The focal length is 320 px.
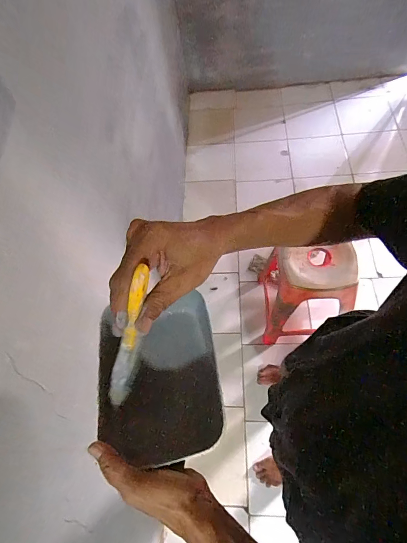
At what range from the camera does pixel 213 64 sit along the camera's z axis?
1.919 meters

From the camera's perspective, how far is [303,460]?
1.364 feet

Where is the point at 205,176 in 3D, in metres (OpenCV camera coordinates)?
(0.009, -0.522, 1.789)

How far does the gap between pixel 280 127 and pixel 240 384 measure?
1393 mm

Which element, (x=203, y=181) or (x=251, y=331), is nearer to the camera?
(x=251, y=331)

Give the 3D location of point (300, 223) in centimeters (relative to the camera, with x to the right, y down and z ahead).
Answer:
(11.4, -5.7, 38.2)

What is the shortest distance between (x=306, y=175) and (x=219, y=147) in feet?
1.683

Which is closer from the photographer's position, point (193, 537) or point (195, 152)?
point (193, 537)

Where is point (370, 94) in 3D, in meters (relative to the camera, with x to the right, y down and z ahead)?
(0.936, -0.989, 1.820)

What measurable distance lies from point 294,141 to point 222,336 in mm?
1156

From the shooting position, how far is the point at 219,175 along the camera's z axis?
1.765 metres

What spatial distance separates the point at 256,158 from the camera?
1.815 metres

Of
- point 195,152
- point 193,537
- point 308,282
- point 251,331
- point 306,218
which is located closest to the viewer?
point 193,537

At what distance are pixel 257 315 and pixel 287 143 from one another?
991mm

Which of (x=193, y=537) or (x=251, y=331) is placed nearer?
(x=193, y=537)

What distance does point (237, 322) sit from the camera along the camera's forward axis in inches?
55.82

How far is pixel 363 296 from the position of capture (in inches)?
56.87

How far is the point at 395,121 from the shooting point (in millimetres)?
1787

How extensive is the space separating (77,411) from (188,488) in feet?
1.166

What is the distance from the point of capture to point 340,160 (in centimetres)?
178.9

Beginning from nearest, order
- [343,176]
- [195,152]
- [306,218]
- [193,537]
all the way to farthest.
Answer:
1. [193,537]
2. [306,218]
3. [343,176]
4. [195,152]

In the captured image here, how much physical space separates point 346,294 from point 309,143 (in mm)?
1094

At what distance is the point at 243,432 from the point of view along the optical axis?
4.065 ft
